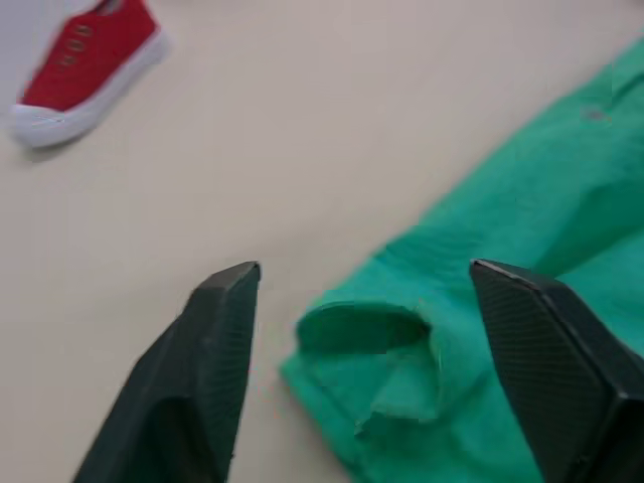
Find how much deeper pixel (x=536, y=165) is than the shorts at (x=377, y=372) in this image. Along the viewing axis, pixel (x=536, y=165) lies beyond the shorts at (x=377, y=372) by 42 mm.
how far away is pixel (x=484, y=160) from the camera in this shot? The picture puts pixel (x=484, y=160) at a depth of 205 mm.
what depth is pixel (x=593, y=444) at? In camera coordinates, pixel (x=593, y=444) has a depth of 60 mm.
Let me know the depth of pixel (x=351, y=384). The distance between the lens and pixel (x=351, y=384) is 150 mm.
